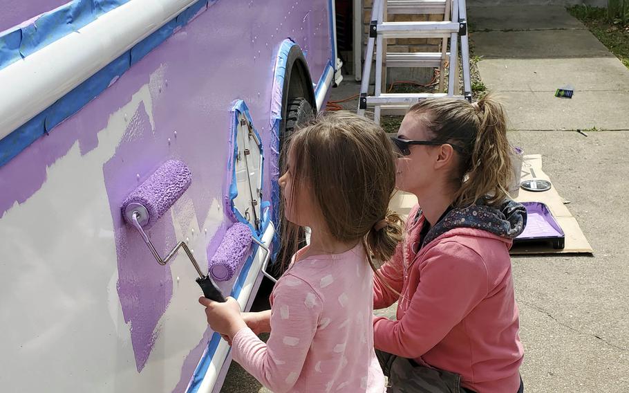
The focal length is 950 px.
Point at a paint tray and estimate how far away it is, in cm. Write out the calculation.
Pixel: (540, 227)
Edge pixels: (522, 203), (561, 248)
Apparent span = √((561 - 522)² + (248 - 203)²) = 60 px
Real span ≈ 20.7 cm
Depth = focal length × real span / apparent span = 950 × 20.7 / 60 = 327.8 cm
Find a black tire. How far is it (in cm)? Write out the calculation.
Pixel: (293, 120)
Edge pixels: (278, 275), (299, 49)
Apparent span = √((299 - 278)² + (275 - 49)²) = 227 px
Real span ≈ 69.6 cm
Depth = focal length × real span / apparent span = 950 × 69.6 / 227 = 291.3 cm
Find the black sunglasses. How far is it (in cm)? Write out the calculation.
Pixel: (408, 142)
Edge pixels: (391, 141), (462, 148)
Apparent span = √((462 - 391)² + (148 - 141)²) = 71 px
Real span ≈ 15.4 cm
Depth = focal length × real span / apparent span = 950 × 15.4 / 71 = 206.1 cm
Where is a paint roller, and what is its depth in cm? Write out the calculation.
Pixel: (157, 205)
Edge pixels: (149, 176), (211, 299)
Apparent span = √((211 - 149)² + (299 - 176)²) = 138 px
Real span ≈ 25.2 cm
Depth = focal length × real span / apparent span = 950 × 25.2 / 138 = 173.5 cm
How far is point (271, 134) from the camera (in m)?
2.631
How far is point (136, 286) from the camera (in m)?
1.749
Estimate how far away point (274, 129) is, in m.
2.638
